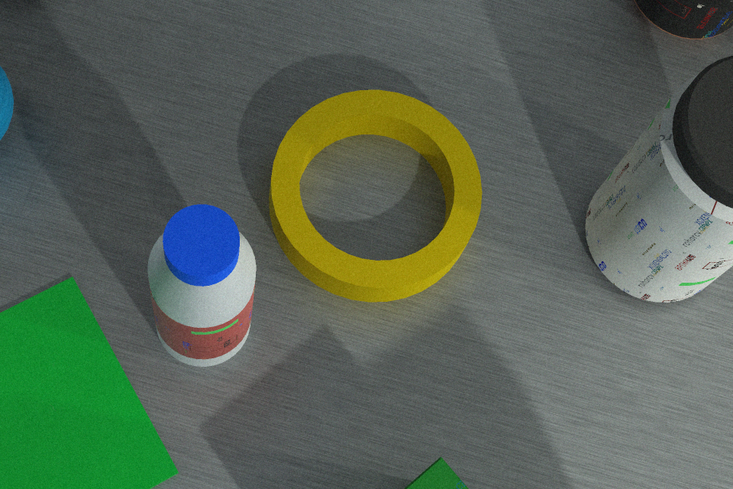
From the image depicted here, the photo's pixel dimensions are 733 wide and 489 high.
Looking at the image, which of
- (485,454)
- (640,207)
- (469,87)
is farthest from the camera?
(469,87)

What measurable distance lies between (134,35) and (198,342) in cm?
18.4

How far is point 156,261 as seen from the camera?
1.697 feet

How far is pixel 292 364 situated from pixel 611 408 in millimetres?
157

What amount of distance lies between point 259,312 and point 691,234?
0.206 m

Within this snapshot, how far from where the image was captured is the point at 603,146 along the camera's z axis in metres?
0.661

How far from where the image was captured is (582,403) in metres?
0.615

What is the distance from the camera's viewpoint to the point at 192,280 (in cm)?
49.6

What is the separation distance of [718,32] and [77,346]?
375 mm

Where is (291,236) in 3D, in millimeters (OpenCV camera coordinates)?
(-36, -4, 600)

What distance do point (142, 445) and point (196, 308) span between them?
0.100 m

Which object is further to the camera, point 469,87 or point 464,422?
point 469,87

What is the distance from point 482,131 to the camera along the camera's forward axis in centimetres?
65.6

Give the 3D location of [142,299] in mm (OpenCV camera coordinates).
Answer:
(-108, 26, 606)

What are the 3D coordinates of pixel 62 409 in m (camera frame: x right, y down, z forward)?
(-0.140, 0.076, 0.582)

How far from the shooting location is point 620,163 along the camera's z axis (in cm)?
59.9

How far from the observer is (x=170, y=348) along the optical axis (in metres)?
0.586

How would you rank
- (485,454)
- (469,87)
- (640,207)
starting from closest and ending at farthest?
1. (640,207)
2. (485,454)
3. (469,87)

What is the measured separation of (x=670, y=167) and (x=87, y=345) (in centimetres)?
27.8

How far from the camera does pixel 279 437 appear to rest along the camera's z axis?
0.592 meters

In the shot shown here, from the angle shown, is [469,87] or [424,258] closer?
[424,258]

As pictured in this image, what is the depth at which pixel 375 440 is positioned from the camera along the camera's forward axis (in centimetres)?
59.7
